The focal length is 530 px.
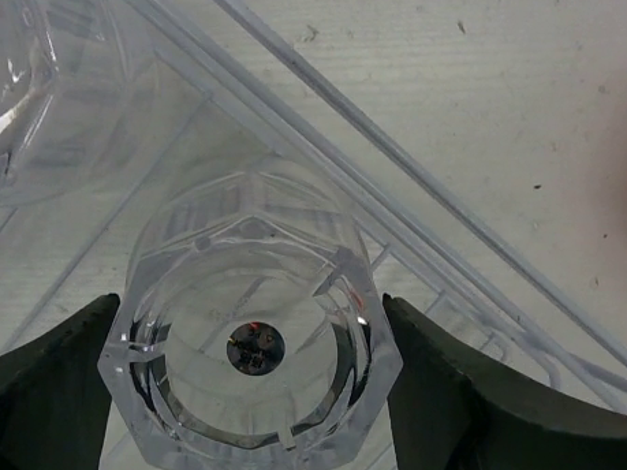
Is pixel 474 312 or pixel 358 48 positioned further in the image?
pixel 474 312

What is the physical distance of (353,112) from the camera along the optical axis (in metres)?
0.216

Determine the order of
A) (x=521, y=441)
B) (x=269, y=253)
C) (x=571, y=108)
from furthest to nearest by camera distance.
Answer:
1. (x=571, y=108)
2. (x=269, y=253)
3. (x=521, y=441)

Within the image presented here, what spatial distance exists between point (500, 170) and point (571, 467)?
0.187 m

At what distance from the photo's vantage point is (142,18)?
0.654ft

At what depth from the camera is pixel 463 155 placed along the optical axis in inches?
8.90

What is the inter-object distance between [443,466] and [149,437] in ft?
0.200

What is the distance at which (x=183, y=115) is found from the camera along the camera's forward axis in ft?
0.686

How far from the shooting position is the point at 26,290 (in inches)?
8.53

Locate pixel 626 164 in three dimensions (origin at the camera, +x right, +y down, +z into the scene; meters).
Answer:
(0.133, -0.030, 0.236)

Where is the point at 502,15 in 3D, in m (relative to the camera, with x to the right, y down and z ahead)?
(0.074, -0.086, 0.215)

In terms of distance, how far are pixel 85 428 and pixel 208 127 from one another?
0.427 ft

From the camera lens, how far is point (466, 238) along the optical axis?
23.5cm

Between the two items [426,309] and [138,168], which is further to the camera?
[426,309]

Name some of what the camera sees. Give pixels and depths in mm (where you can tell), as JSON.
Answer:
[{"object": "rack", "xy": [380, 142], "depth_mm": 220}, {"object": "clear tumbler", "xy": [249, 361]}]

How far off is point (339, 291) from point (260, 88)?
12.2 centimetres

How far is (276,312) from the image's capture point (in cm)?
11.4

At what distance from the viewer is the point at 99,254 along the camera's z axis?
0.712ft
